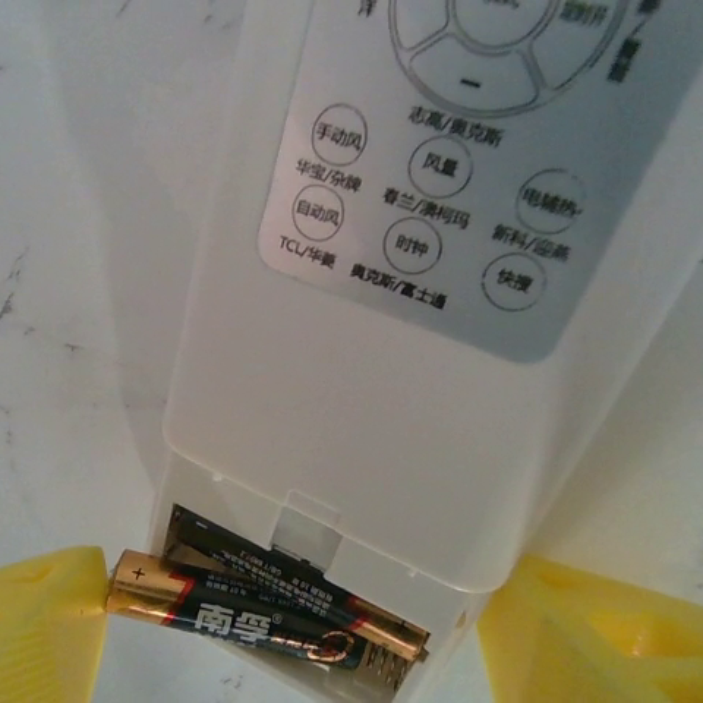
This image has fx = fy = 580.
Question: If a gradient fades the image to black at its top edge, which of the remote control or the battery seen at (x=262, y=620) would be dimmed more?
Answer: the remote control

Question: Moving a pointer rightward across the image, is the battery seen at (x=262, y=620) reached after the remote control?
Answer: no

